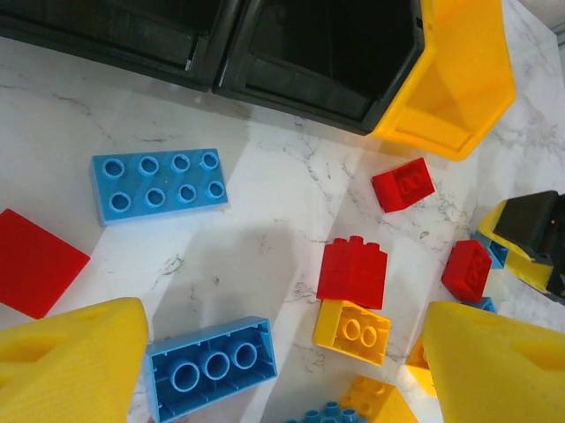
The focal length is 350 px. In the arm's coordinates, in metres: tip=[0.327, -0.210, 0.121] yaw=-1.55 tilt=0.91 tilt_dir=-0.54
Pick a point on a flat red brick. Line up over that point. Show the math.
Flat red brick: pixel (35, 263)
Going straight down, the gripper lands at: (169, 300)
Gap right in the image ≈ -0.062 m
Gap up in the image ≈ 0.016 m
Image right, in the arm's axes = (cos(yaw), sin(yaw)) = (cos(-1.55), sin(-1.55)) = (0.021, -1.000)
Image up, in the arm's axes = (-sin(yaw), cos(yaw)) = (1.000, 0.021)
Move = gap right * image right + gap up * image up = -0.062 * (0.021, -1.000) + 0.016 * (1.000, 0.021) = (0.015, 0.062) m
Target = tip + move = (0.327, -0.210) + (0.015, 0.062) = (0.342, -0.148) m
Length of the move = sqrt(0.015^2 + 0.062^2) = 0.064 m
Lined up already (within 0.02 m)? 0.064 >= 0.02, so no
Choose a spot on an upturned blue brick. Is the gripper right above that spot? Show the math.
Upturned blue brick: pixel (210, 365)
Going straight down, the gripper lands at: (169, 300)
Gap right in the image ≈ 0.018 m
Gap up in the image ≈ -0.032 m
Image right, in the arm's axes = (cos(yaw), sin(yaw)) = (cos(-1.55), sin(-1.55)) = (0.021, -1.000)
Image up, in the arm's axes = (-sin(yaw), cos(yaw)) = (1.000, 0.021)
Move = gap right * image right + gap up * image up = 0.018 * (0.021, -1.000) + (-0.032) * (1.000, 0.021) = (-0.032, -0.019) m
Target = tip + move = (0.327, -0.210) + (-0.032, -0.019) = (0.295, -0.229) m
Length of the move = sqrt((-0.032)^2 + (-0.019)^2) = 0.037 m
Lined up (within 0.02 m)? 0.037 >= 0.02, so no
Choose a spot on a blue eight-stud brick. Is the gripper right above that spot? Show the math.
Blue eight-stud brick: pixel (160, 184)
Going straight down, the gripper lands at: (169, 300)
Gap right in the image ≈ -0.015 m
Gap up in the image ≈ 0.056 m
Image right, in the arm's axes = (cos(yaw), sin(yaw)) = (cos(-1.55), sin(-1.55)) = (0.021, -1.000)
Image up, in the arm's axes = (-sin(yaw), cos(yaw)) = (1.000, 0.021)
Move = gap right * image right + gap up * image up = -0.015 * (0.021, -1.000) + 0.056 * (1.000, 0.021) = (0.056, 0.016) m
Target = tip + move = (0.327, -0.210) + (0.056, 0.016) = (0.383, -0.194) m
Length of the move = sqrt(0.056^2 + 0.016^2) = 0.058 m
Lined up (within 0.02 m)? 0.058 >= 0.02, so no
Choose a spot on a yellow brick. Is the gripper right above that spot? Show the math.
Yellow brick: pixel (353, 330)
Going straight down, the gripper lands at: (169, 300)
Gap right in the image ≈ 0.115 m
Gap up in the image ≈ -0.020 m
Image right, in the arm's axes = (cos(yaw), sin(yaw)) = (cos(-1.55), sin(-1.55)) = (0.021, -1.000)
Image up, in the arm's axes = (-sin(yaw), cos(yaw)) = (1.000, 0.021)
Move = gap right * image right + gap up * image up = 0.115 * (0.021, -1.000) + (-0.020) * (1.000, 0.021) = (-0.018, -0.115) m
Target = tip + move = (0.327, -0.210) + (-0.018, -0.115) = (0.309, -0.325) m
Length of the move = sqrt((-0.018)^2 + (-0.115)^2) = 0.116 m
Lined up (within 0.02 m)? 0.116 >= 0.02, so no
